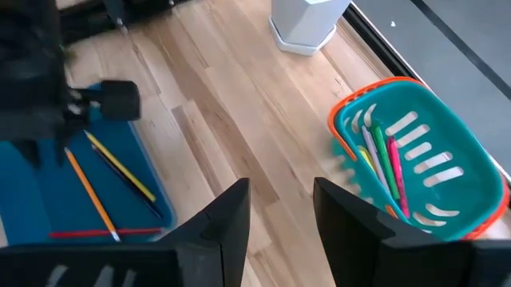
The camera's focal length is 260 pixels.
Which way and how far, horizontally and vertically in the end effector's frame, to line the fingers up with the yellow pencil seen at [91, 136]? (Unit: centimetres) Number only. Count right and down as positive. -29.6, 8.5
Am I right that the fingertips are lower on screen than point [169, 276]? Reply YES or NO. NO
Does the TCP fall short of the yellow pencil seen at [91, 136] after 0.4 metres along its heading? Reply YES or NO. NO
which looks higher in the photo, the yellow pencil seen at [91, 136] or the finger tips the yellow pencil seen at [91, 136]
